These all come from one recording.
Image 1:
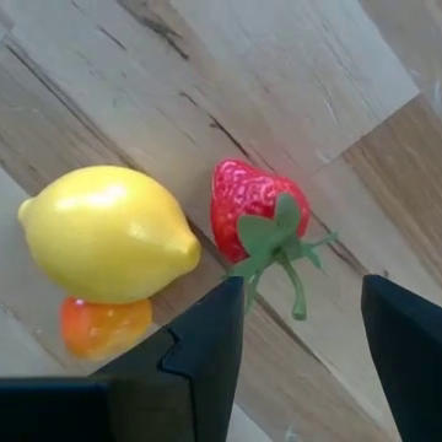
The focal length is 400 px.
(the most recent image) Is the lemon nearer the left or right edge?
Left.
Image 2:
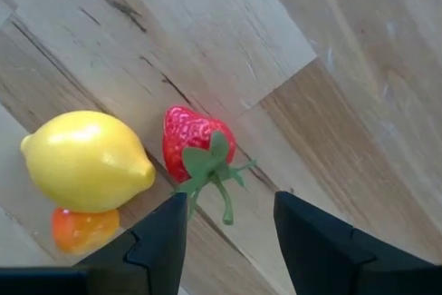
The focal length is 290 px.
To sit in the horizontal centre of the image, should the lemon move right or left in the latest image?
Right.
